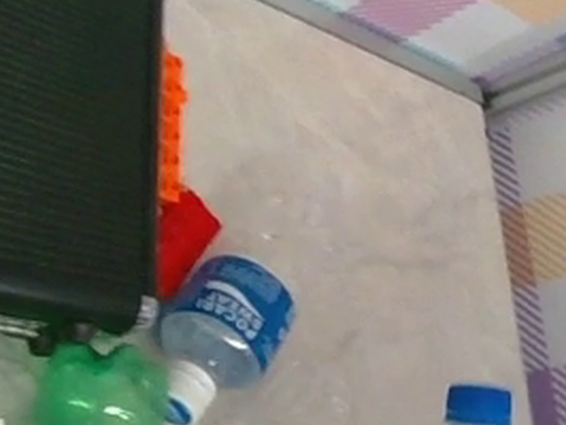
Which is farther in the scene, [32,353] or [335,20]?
[335,20]

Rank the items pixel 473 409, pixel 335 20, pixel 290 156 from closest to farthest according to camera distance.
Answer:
pixel 473 409 < pixel 290 156 < pixel 335 20

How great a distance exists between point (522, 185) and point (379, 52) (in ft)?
0.80

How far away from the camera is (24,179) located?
1.207 ft

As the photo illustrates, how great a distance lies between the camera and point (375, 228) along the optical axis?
65.2 cm

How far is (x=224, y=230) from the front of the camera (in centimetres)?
53.4

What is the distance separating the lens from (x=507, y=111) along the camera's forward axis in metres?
0.89

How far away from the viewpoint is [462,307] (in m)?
0.71

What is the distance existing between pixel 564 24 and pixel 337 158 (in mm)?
306

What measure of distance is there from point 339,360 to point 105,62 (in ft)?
0.89

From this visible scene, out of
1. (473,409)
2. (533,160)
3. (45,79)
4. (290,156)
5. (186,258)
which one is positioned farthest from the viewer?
(533,160)

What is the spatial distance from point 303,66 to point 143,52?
22.2 centimetres

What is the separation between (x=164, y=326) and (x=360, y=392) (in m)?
0.19

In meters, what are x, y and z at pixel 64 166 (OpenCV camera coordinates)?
(-0.098, -0.020, 0.384)

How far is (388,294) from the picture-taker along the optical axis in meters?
0.64

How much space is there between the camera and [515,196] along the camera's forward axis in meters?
0.89

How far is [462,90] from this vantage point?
85.2 cm

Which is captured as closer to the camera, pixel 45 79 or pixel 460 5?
pixel 45 79

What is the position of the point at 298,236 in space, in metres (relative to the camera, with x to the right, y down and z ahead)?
(0.012, 0.018, 0.585)

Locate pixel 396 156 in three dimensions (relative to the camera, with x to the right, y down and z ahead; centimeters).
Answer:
(9.7, -4.7, 70.4)

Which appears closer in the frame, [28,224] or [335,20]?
[28,224]

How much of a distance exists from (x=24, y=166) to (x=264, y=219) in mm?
220

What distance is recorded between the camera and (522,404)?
74.1 cm
